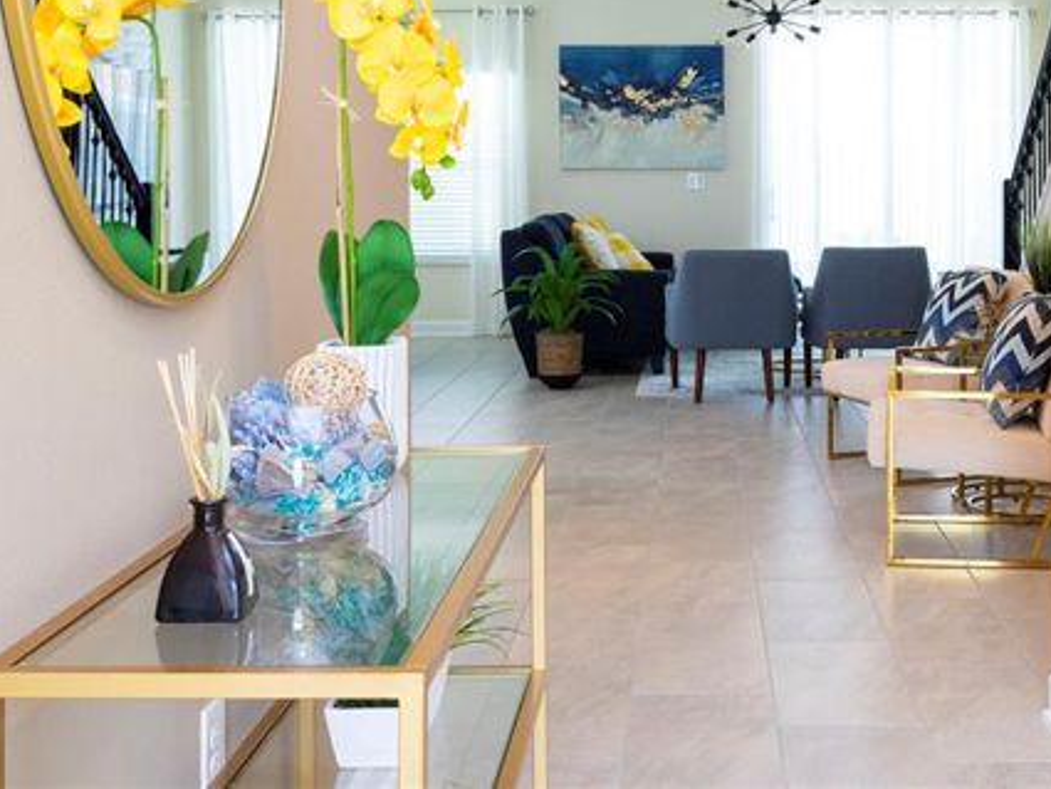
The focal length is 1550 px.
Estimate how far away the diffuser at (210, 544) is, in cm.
137.5
